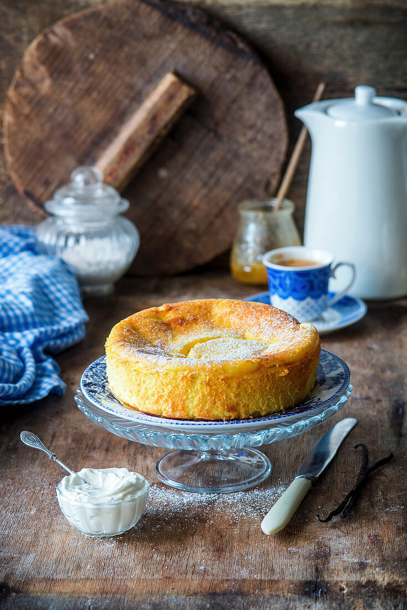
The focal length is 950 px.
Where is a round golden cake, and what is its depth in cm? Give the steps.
Pixel: (212, 359)
Opposite edges: (107, 361), (318, 357)
Size in the image = √((318 − 107)² + (361 − 357)²) = 211 px
Real size ≈ 16.7 cm
Depth = focal length × real size ÷ size in the image = 950 × 16.7 ÷ 211 = 75.2 cm
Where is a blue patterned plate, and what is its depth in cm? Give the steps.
Pixel: (309, 408)
Opposite edges: (77, 401), (347, 396)
Size in the image = √((347 − 77)² + (401 − 396)²) = 270 px
Real size ≈ 21.4 cm
Depth = focal length × real size ÷ size in the image = 950 × 21.4 ÷ 270 = 75.3 cm
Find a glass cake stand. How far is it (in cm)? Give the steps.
Pixel: (214, 440)
Opposite edges: (95, 422), (346, 401)
Size in the image = √((346 − 95)² + (422 − 401)²) = 252 px
Real size ≈ 20.1 cm
Depth = focal length × real size ÷ size in the image = 950 × 20.1 ÷ 252 = 75.8 cm
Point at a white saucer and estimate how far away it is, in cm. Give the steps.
Pixel: (331, 314)
Opposite edges: (243, 299), (363, 315)
Size in the image = √((363 − 243)² + (315 − 299)²) = 121 px
Real size ≈ 14.0 cm
Depth = focal length × real size ÷ size in the image = 950 × 14.0 ÷ 121 = 109.9 cm
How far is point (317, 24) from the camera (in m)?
1.26
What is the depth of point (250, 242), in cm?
126.9
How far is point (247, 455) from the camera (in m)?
0.82
